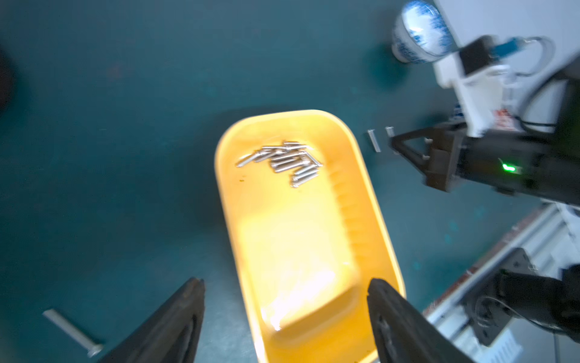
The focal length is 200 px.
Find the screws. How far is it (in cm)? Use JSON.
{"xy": [279, 160], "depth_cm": 26.9}
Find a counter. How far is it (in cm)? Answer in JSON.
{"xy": [109, 188], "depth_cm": 20.7}
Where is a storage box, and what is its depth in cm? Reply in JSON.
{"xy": [361, 194], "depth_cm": 24.5}
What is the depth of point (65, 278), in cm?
18.2
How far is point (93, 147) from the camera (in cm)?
21.1
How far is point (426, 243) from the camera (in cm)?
32.1
